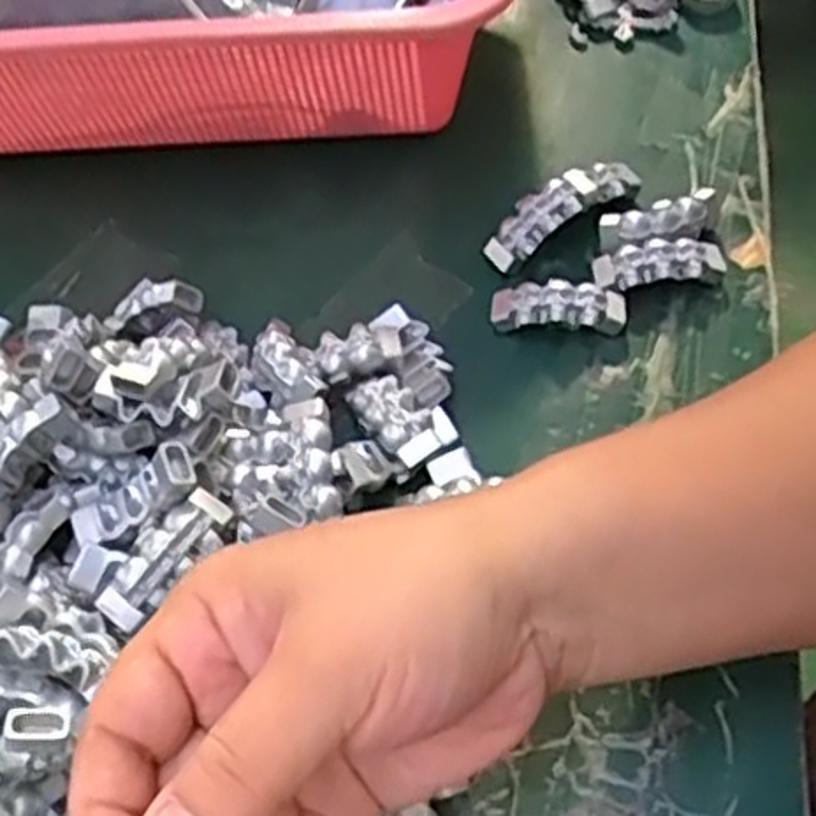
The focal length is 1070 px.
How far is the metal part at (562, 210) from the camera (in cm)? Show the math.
Endpoints: (483, 254), (629, 167)
Physical size ≈ 6.7 cm
Size in the image = √((629 - 483)² + (254 - 167)²) = 170 px
Distance = focal length · physical size / size in the image = 1070 · 6.7 / 170 = 42.2 cm
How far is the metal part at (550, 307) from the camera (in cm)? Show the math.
Endpoints: (490, 304), (626, 308)
Physical size ≈ 5.1 cm
Size in the image = √((626 - 490)² + (308 - 304)²) = 136 px
Distance = focal length · physical size / size in the image = 1070 · 5.1 / 136 = 40.1 cm
